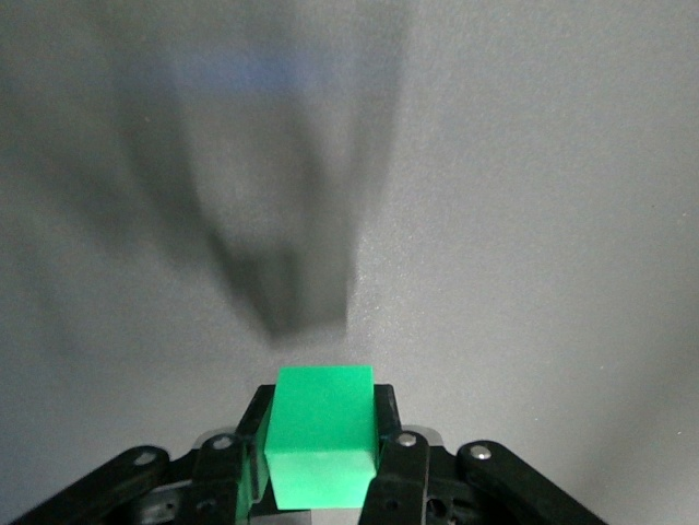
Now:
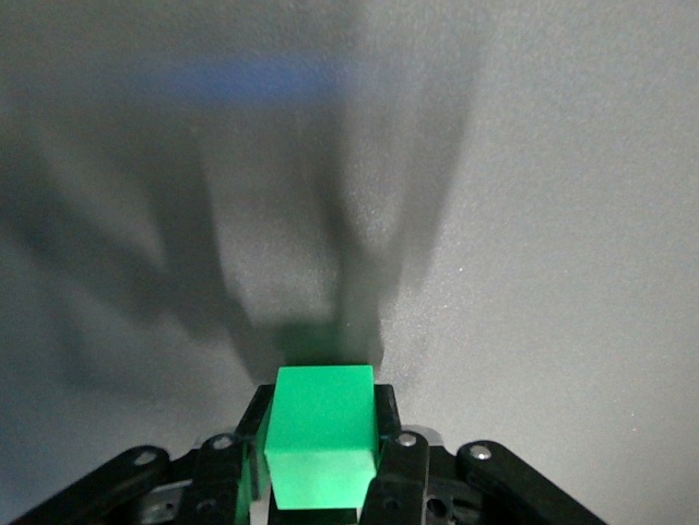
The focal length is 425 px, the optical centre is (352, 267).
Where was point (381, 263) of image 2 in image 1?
[314, 306]
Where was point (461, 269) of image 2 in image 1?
[376, 307]
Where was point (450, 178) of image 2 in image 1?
[358, 245]
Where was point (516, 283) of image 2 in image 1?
[420, 315]
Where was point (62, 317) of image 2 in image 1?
[62, 360]
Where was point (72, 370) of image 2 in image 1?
[70, 400]
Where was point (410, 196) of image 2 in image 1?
[330, 258]
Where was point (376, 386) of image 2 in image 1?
on the gripper
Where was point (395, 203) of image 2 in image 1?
[320, 264]
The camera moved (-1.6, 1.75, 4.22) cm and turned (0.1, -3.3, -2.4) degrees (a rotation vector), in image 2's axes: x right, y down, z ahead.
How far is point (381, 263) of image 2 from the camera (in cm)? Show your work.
Match in image 1: (314, 306)
Lens distortion: small
With the camera's turn undone = (314, 306) rotated by (-0.1, 3.3, 2.4) degrees = (337, 305)
Shift in x = 337 − 381 = -44 px
Pixels from centre = 337 − 352 = -15 px
Depth = (focal length × move right − pixels from centre × move ahead) ÷ shift = (425 × (-1.6) − (-15) × 4.22) ÷ (-44) = (-680 − (-63.3)) ÷ (-44) = -616.7 ÷ (-44) = 14.0 cm
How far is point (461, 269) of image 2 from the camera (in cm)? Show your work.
Match in image 1: (376, 307)
Lens distortion: small
With the camera's turn undone = (376, 307) rotated by (-0.1, 3.3, 2.4) degrees = (399, 309)
Shift in x = 399 − 461 = -62 px
Pixels from centre = 399 − 352 = 47 px
Depth = (focal length × move right − pixels from centre × move ahead) ÷ shift = (425 × (-1.6) − 47 × 4.22) ÷ (-62) = (-680 − 198.34) ÷ (-62) = -878.34 ÷ (-62) = 14.2 cm
